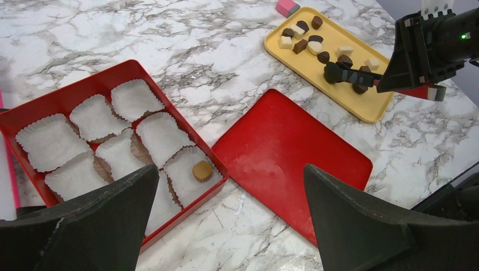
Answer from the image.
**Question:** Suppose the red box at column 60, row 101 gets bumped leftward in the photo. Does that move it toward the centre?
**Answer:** no

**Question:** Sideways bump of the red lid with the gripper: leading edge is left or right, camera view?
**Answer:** right

